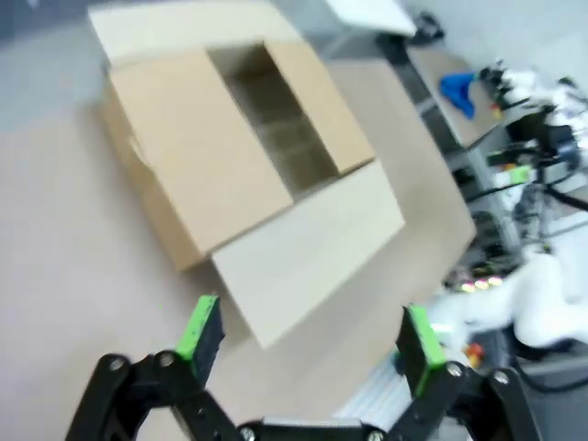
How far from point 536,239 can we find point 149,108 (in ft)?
6.25

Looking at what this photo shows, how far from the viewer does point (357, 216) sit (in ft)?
1.56

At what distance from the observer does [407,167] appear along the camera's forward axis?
774mm

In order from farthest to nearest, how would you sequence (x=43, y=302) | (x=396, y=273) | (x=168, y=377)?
1. (x=396, y=273)
2. (x=43, y=302)
3. (x=168, y=377)

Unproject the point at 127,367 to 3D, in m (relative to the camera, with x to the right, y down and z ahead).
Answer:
(-0.054, 0.046, 0.092)

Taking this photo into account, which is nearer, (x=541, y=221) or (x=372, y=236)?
(x=372, y=236)

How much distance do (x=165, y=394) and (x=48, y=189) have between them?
37.6 cm

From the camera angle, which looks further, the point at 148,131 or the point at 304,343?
the point at 304,343

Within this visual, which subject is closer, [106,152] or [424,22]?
[106,152]

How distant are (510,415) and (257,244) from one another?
1.026 feet

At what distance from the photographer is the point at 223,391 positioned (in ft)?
1.28

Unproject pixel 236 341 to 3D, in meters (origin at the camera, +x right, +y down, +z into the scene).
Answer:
(-0.078, 0.155, 0.424)

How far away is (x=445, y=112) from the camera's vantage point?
143.4 centimetres

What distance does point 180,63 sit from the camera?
370mm

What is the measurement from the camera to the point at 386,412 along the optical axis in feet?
2.37

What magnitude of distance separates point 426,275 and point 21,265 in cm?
74.0

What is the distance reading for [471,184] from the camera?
169.7 cm

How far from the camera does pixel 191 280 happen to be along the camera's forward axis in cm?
41.5

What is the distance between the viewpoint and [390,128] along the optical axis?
78.1 cm

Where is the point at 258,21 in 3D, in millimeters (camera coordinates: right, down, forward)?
(-61, -344, 489)

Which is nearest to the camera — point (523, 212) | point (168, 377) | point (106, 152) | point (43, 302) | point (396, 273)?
point (168, 377)

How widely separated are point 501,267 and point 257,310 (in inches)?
84.64

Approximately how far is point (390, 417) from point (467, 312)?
1.080 ft
